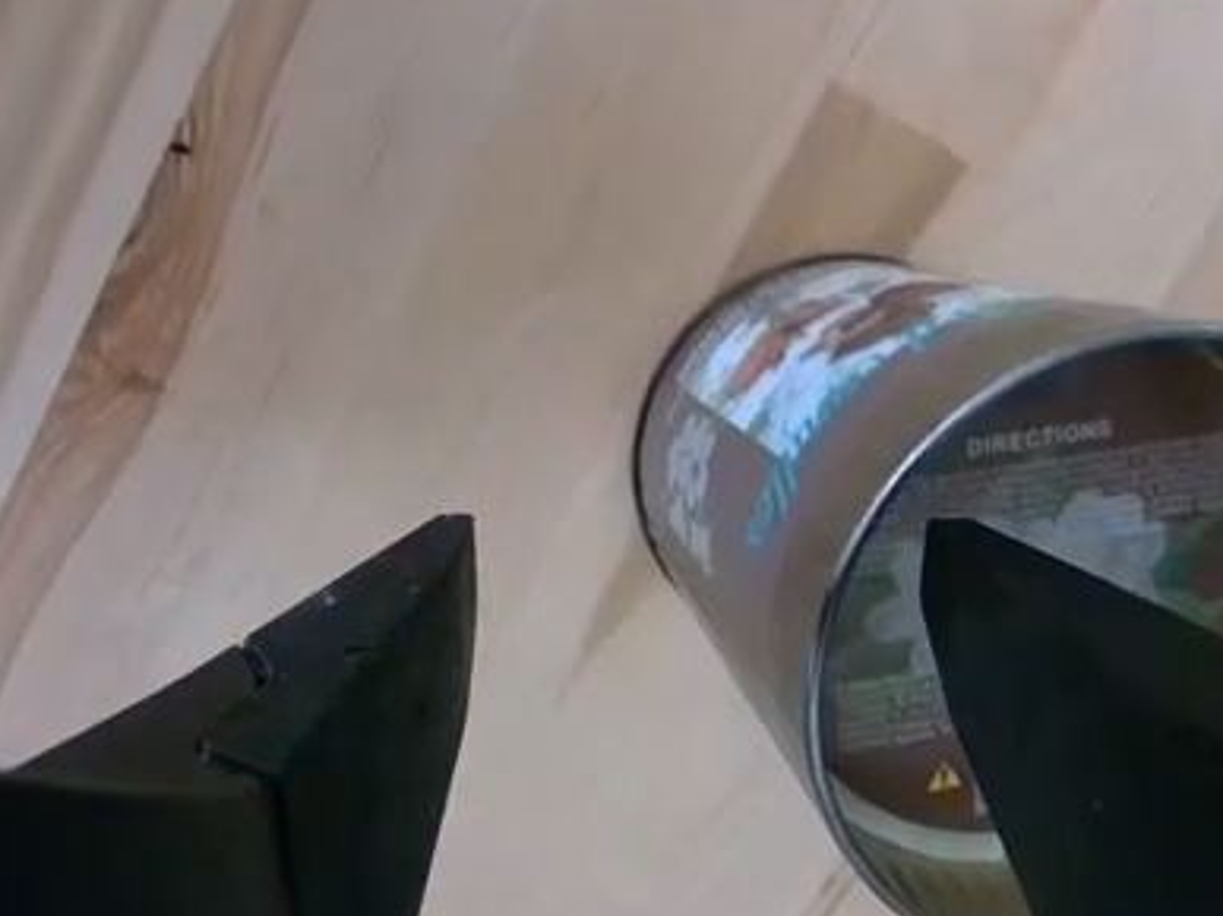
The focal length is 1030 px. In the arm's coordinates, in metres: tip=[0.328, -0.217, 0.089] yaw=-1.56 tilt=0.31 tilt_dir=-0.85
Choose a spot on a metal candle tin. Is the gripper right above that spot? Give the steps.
Metal candle tin: pixel (883, 396)
Going straight down, the gripper lands at: (556, 434)
Gap right in the image ≈ 0.022 m
Gap up in the image ≈ 0.017 m
Image right, in the arm's axes = (cos(yaw), sin(yaw)) = (cos(-1.56), sin(-1.56)) = (0.011, -1.000)
Image up, in the arm's axes = (-sin(yaw), cos(yaw)) = (1.000, 0.011)
Move = gap right * image right + gap up * image up = 0.022 * (0.011, -1.000) + 0.017 * (1.000, 0.011) = (0.017, -0.022) m
New position = tip + move = (0.328, -0.217) + (0.017, -0.022) = (0.345, -0.239) m
Distance to move = sqrt(0.017^2 + (-0.022)^2) = 0.028 m
Lined up (within 0.02 m)? 0.028 >= 0.02, so no
